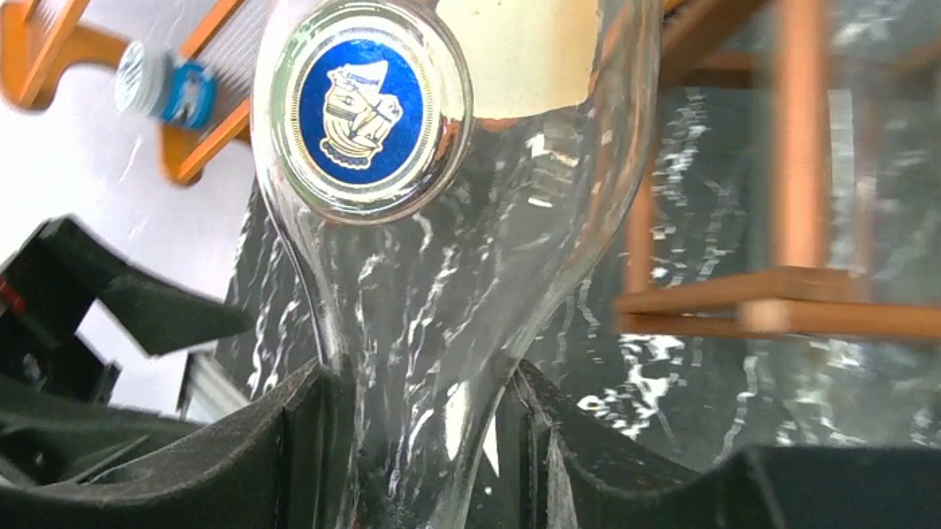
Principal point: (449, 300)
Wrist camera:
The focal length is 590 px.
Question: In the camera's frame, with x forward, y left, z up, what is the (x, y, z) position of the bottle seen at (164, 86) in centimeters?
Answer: (52.0, 25.5, 19.2)

